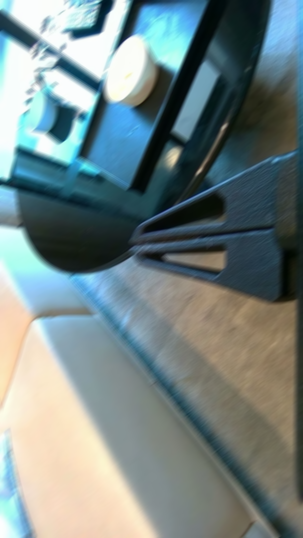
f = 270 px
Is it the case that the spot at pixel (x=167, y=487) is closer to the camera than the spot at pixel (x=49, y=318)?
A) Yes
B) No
A

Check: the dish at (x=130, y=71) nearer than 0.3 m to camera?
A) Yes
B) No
B

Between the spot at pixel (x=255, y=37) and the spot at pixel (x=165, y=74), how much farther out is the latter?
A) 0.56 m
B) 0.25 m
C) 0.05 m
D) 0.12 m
D

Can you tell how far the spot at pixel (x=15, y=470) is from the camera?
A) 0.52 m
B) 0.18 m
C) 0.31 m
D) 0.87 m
D

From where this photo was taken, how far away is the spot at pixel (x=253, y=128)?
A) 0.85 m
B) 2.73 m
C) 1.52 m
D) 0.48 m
A

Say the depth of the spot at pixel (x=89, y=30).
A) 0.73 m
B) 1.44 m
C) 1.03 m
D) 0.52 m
A

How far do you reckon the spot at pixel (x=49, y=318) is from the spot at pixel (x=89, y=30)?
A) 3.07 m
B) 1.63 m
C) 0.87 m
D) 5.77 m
C

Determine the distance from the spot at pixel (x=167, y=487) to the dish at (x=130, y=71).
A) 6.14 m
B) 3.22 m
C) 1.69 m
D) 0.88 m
D

